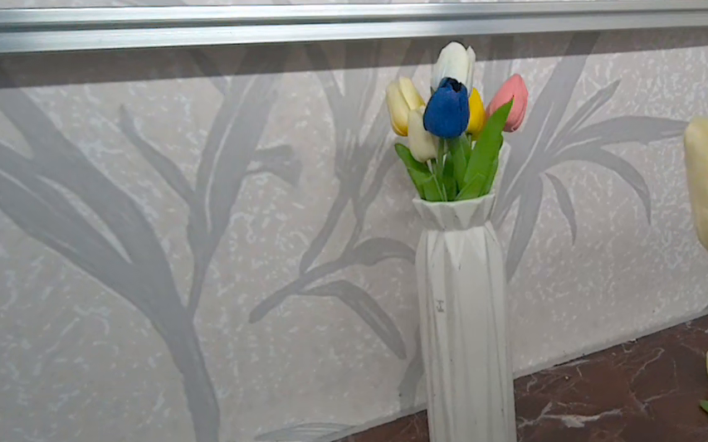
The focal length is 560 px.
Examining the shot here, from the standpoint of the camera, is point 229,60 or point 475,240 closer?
point 475,240

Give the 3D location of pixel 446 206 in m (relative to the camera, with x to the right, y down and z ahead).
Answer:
(0.076, -0.011, 0.443)

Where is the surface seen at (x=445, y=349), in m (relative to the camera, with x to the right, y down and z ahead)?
(0.080, 0.102, 0.471)

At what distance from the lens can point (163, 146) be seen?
1.830ft

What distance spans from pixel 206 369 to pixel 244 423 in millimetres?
69

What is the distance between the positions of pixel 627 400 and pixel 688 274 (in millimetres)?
285

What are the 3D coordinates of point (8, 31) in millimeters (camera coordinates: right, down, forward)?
(-242, -130, 488)

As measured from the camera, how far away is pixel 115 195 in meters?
0.557

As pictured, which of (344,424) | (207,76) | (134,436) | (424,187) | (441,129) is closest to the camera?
(441,129)

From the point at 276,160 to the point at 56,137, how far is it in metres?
0.173

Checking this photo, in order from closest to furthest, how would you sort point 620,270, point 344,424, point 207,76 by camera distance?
point 207,76 → point 344,424 → point 620,270

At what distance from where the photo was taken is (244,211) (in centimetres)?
58.4

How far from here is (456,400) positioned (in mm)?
477

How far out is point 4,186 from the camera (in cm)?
53.8

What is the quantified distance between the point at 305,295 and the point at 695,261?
0.555 meters

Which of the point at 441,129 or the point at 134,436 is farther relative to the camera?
the point at 134,436

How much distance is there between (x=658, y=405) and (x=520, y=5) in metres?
0.419

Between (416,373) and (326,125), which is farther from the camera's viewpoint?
(416,373)

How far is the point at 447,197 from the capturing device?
470mm

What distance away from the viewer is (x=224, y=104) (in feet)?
1.840

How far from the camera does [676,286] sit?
2.385 ft

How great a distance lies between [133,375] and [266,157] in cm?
22.7

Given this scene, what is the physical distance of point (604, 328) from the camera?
2.325 ft
